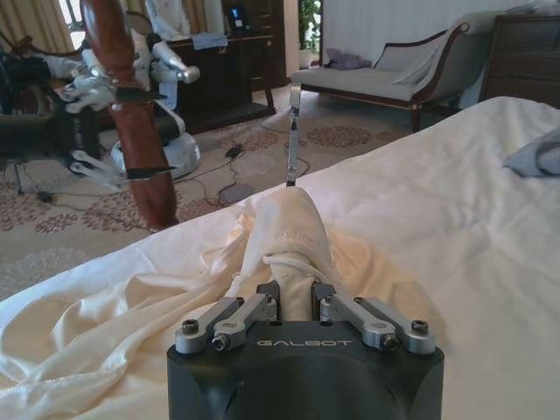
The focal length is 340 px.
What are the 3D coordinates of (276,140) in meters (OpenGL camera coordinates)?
(0.005, 0.607, -2.897)

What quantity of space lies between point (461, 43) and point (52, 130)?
278.0 cm

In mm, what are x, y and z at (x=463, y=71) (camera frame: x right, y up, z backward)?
(1472, 1108, -2669)

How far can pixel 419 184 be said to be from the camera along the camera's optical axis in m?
0.737

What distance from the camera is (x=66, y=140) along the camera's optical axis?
1.212ft

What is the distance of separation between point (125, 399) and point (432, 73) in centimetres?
284.6

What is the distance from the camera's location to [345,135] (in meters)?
2.918

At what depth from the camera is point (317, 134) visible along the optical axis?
9.775 ft

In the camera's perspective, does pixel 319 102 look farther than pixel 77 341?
Yes

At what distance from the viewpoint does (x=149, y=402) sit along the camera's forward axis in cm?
33.6

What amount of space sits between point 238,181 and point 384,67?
2196 millimetres

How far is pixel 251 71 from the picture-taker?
342.8 cm

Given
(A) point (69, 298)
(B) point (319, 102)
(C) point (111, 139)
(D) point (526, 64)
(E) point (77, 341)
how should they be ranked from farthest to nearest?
(B) point (319, 102) > (C) point (111, 139) > (D) point (526, 64) > (A) point (69, 298) > (E) point (77, 341)

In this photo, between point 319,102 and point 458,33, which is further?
point 319,102

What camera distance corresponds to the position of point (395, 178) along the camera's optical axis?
0.765m

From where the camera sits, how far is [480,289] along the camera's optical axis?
472 mm

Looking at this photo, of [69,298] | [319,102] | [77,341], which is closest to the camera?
[77,341]

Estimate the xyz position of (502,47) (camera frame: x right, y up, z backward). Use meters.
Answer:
(1.569, 1.140, -2.350)

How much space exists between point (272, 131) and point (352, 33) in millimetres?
1596

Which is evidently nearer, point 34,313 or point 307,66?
point 34,313

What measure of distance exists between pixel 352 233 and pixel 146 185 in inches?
18.42

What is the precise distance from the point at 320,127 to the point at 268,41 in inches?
39.90

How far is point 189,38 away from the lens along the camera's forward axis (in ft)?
9.064
